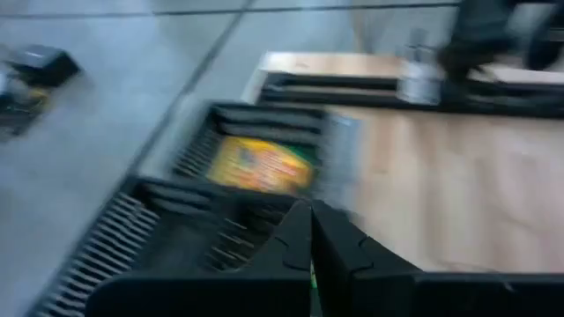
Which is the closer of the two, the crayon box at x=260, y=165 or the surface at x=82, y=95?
It's the crayon box at x=260, y=165.
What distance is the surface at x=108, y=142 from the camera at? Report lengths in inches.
74.2 in from the camera.
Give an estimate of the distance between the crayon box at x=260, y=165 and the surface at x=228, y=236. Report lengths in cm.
Looks like 9.1 cm.
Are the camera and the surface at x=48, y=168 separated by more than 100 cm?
Yes
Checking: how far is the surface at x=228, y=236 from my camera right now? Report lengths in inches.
The depth is 9.6 in.
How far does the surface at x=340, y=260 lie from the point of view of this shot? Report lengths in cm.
The camera is 6.7 cm from the surface at x=340, y=260.
